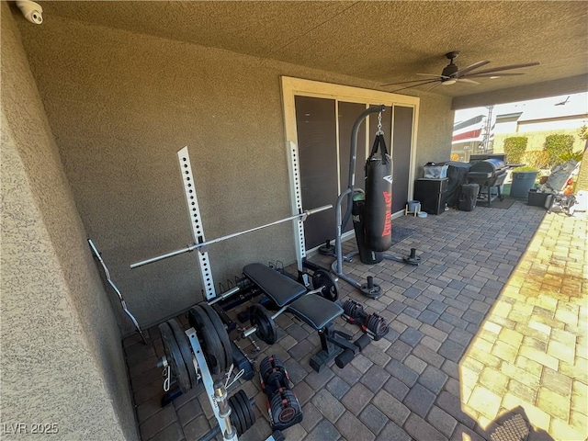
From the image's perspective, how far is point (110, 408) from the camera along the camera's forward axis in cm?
87

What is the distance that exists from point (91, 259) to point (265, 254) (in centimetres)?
179

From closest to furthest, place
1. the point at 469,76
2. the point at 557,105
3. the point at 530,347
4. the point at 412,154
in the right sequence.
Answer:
1. the point at 530,347
2. the point at 469,76
3. the point at 412,154
4. the point at 557,105

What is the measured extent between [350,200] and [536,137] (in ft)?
36.2

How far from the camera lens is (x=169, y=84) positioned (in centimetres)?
203

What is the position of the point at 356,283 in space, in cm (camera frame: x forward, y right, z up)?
(273, 75, -75)

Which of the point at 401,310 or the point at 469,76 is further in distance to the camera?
the point at 469,76

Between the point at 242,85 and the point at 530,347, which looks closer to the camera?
the point at 530,347

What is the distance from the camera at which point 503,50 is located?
274 cm

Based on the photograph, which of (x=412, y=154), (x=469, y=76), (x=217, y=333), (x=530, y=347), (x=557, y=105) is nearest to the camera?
(x=217, y=333)

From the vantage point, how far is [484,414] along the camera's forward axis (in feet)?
4.62

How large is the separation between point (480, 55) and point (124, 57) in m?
3.93

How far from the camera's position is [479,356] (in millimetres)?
1790

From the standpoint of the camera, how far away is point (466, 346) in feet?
6.15

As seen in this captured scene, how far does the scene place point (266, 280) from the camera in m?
2.19

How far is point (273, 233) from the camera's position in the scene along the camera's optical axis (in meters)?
3.10

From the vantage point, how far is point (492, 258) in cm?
317

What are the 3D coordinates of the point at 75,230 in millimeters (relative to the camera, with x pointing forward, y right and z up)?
(1374, -1306, -58)

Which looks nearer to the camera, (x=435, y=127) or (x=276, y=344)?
(x=276, y=344)

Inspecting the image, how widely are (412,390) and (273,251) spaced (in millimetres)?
2060

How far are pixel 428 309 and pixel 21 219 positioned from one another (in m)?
2.85

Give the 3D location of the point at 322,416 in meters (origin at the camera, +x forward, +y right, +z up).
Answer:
(1.46, 0.18, -1.25)

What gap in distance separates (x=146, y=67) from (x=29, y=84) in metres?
0.83
